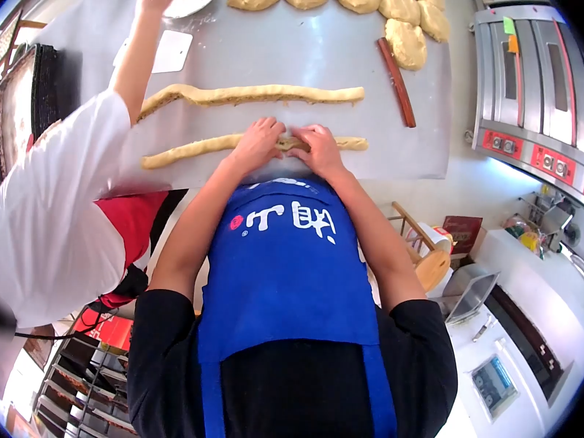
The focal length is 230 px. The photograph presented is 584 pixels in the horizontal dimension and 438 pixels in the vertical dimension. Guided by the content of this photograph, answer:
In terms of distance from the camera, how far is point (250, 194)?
1.573ft

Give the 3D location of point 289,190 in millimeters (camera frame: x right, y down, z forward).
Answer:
(-4, -59, 466)

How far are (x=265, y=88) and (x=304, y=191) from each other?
268 mm

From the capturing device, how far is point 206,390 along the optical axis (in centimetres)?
16.2

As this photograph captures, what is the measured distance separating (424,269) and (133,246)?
1.21m

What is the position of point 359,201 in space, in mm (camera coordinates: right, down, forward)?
(143, -38, 465)

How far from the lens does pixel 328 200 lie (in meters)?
0.48

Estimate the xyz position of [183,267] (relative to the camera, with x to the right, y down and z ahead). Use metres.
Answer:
(-0.186, 0.085, 0.349)

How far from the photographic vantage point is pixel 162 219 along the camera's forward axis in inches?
29.77

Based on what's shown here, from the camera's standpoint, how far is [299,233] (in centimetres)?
35.3

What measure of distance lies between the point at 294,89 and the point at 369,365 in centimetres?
55.9

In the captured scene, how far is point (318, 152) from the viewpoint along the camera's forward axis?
0.47 meters

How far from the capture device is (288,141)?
0.53 meters

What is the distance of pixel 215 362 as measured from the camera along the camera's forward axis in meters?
0.19

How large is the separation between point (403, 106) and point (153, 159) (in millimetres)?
698

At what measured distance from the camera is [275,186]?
1.590ft
